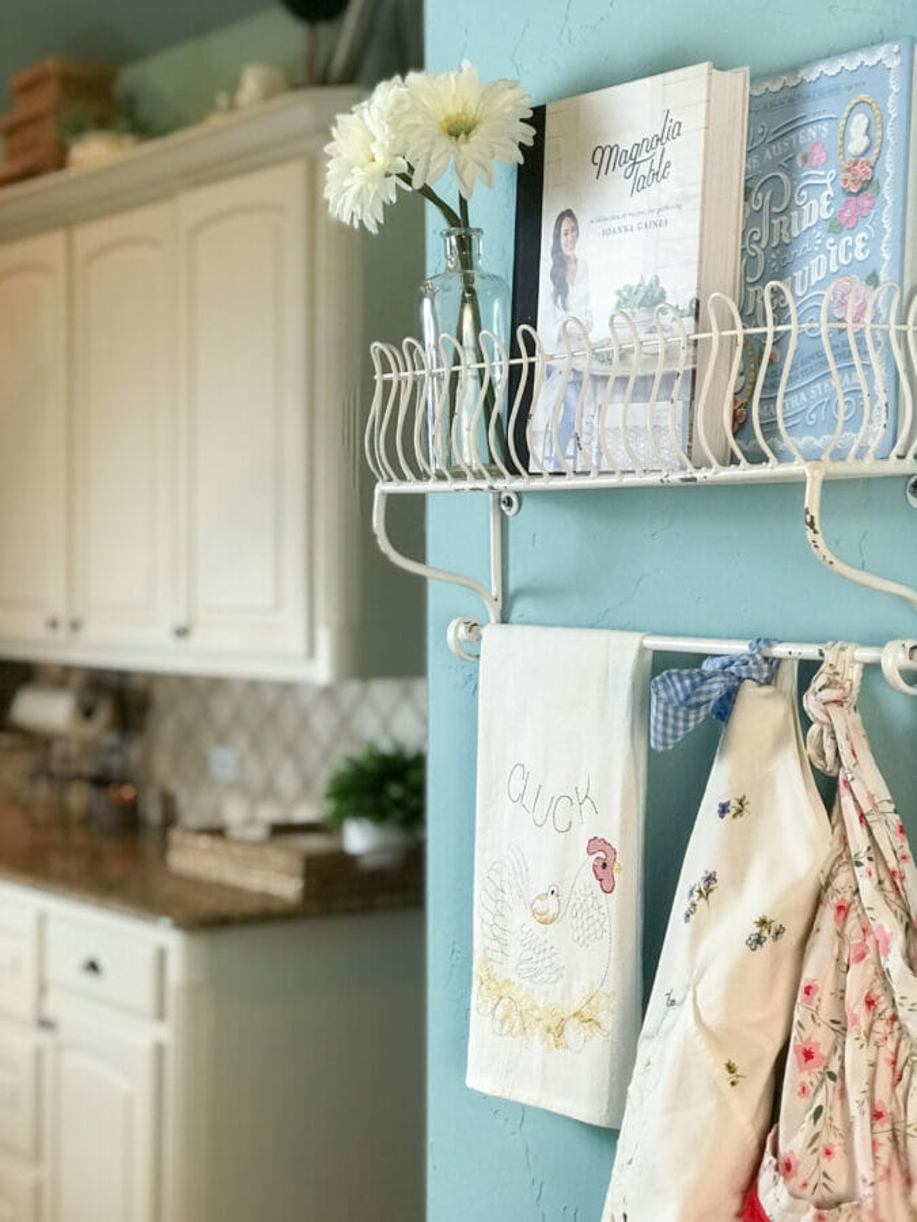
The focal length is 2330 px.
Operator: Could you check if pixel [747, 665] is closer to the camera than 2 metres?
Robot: yes
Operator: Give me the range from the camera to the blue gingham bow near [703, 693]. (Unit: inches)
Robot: 61.9 inches
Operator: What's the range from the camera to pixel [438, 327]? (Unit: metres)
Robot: 1.687 metres
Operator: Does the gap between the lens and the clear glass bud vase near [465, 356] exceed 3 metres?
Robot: no
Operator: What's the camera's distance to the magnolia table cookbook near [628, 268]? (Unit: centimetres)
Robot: 159.9 centimetres
